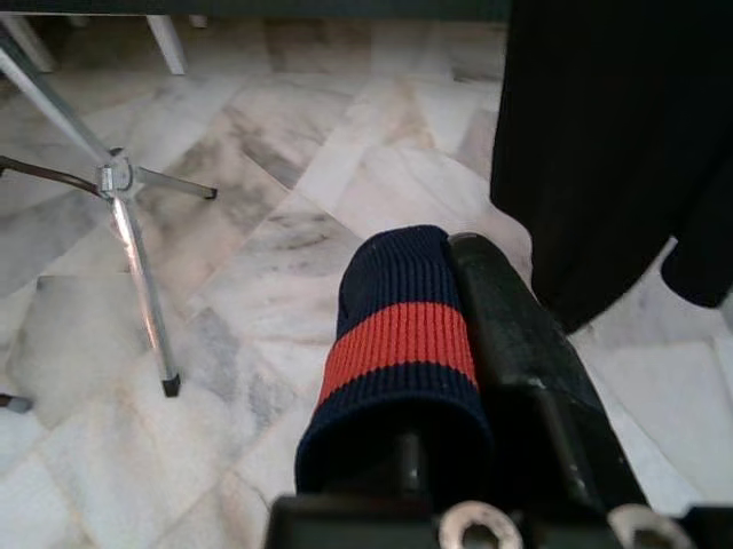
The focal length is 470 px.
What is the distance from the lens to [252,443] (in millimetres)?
737

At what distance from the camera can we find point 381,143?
1.085m

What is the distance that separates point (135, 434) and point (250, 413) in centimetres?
18.8

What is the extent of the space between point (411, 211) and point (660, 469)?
2.038 ft

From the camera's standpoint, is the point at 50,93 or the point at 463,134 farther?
the point at 463,134

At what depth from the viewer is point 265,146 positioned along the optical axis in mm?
1087

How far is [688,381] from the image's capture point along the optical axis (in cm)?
77.4

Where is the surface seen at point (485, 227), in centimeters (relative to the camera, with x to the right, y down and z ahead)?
(24.4, -8.8, 94.7)

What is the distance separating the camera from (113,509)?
69.1 cm

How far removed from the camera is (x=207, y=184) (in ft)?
3.371

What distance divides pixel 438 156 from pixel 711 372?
0.671 m

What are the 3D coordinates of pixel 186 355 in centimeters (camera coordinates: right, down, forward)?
(-32.3, 15.3, 81.9)

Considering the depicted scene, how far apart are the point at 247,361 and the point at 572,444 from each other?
0.788m

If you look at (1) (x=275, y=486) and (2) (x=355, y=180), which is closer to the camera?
(1) (x=275, y=486)

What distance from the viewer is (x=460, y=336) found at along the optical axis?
6.7 cm

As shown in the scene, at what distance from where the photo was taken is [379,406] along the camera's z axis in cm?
7.4

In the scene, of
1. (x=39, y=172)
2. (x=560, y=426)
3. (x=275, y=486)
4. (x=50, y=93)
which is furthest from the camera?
(x=39, y=172)

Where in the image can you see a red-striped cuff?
(401,344)
